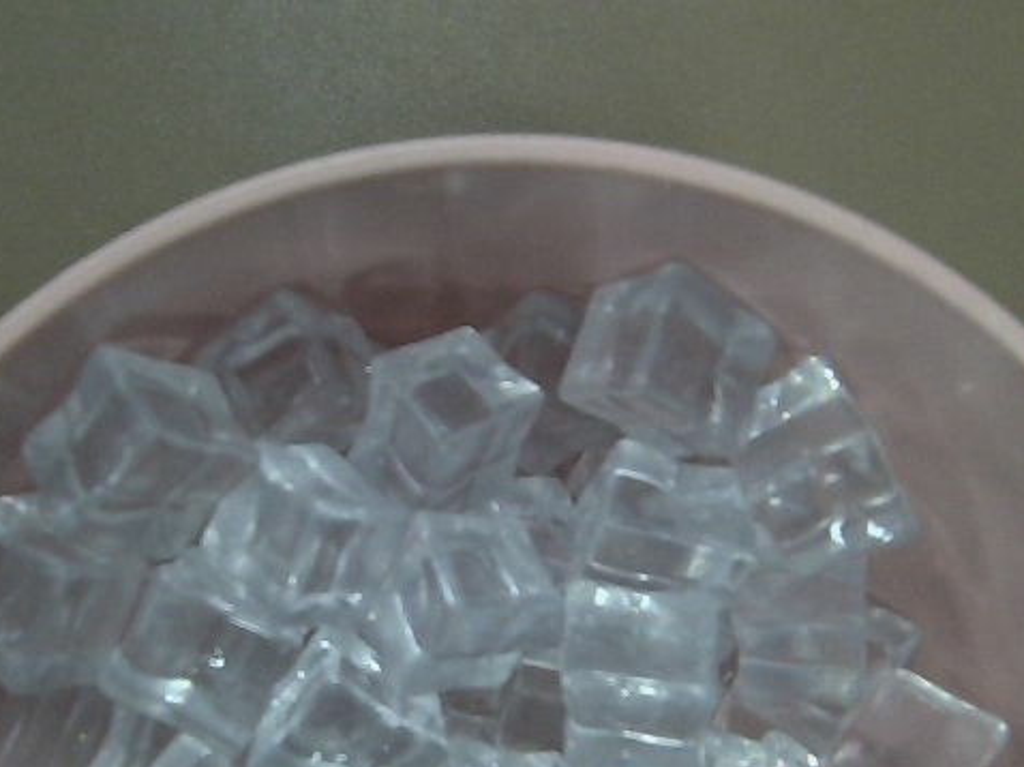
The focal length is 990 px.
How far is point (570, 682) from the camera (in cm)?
16.1
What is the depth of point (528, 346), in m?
0.163
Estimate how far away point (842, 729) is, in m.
0.168
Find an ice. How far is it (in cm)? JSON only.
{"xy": [142, 448], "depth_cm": 14.3}
